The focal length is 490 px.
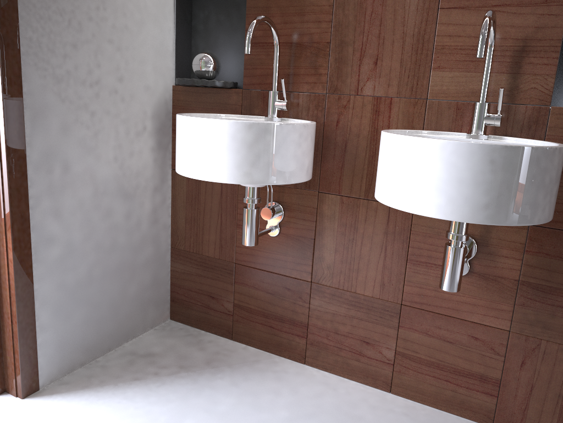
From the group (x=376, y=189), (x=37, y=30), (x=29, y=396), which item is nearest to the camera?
(x=376, y=189)

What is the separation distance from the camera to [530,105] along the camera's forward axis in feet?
4.22

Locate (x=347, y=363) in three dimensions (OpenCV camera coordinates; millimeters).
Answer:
(228, 521, 1676)

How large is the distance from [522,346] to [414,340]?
1.01 ft

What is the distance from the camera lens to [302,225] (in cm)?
167

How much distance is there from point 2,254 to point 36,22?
648 mm

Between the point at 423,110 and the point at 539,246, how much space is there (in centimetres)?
49

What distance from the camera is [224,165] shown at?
4.23ft

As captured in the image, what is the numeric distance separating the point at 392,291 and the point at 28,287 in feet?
3.62

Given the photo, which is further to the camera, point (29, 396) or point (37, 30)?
point (29, 396)

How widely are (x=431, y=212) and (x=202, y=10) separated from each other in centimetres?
127

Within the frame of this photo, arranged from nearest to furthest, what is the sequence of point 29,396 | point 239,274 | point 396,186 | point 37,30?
1. point 396,186
2. point 37,30
3. point 29,396
4. point 239,274

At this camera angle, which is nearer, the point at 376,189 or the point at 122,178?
the point at 376,189

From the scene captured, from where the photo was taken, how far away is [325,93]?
1551 millimetres

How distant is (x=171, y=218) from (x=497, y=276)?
1203 millimetres

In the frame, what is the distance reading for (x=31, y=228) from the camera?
1409mm

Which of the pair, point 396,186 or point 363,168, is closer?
point 396,186

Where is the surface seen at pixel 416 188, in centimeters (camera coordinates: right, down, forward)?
(29, -5, 106)

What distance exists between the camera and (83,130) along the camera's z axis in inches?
59.6

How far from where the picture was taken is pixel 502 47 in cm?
129

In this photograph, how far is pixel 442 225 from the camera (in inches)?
56.9

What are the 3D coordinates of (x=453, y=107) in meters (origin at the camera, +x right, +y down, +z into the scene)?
(0.49, -0.29, 1.37)

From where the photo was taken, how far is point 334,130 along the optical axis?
5.10 feet
